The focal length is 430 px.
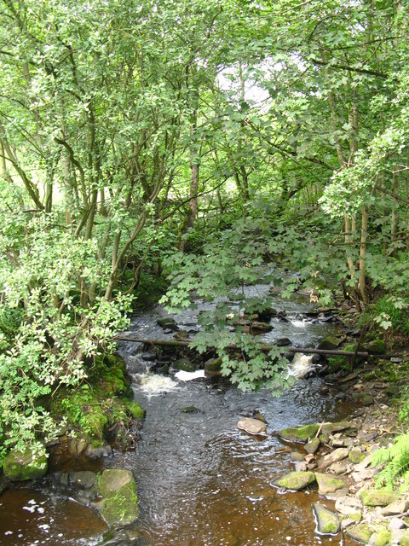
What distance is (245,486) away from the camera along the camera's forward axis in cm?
675

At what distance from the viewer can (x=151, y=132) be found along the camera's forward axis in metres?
7.63

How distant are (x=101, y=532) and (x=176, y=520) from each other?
1036mm

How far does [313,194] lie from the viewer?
16250 mm

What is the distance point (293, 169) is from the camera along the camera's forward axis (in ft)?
39.3

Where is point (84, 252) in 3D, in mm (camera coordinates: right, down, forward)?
(-1910, -319, 6902)

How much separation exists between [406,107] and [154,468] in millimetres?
6542

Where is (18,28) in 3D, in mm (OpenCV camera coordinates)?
(-2930, -3841, 6809)

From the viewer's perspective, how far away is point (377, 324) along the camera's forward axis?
10141mm

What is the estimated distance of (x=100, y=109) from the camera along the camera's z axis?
349 inches

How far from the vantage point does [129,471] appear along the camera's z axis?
6953 mm

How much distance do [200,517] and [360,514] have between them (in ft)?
7.16

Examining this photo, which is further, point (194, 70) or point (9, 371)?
point (194, 70)

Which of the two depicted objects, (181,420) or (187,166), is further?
(187,166)

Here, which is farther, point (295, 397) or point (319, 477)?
point (295, 397)

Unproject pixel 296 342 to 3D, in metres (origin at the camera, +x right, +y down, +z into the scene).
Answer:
(2.47, 1.85, 11.55)

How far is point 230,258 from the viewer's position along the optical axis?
736 cm

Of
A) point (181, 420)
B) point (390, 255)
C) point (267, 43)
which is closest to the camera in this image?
point (267, 43)

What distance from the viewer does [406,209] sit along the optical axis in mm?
8930

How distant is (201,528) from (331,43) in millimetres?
7098

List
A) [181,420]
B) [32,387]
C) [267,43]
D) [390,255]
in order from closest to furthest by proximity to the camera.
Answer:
[267,43] < [32,387] < [181,420] < [390,255]

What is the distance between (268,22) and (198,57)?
171 cm

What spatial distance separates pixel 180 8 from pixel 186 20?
0.36 meters
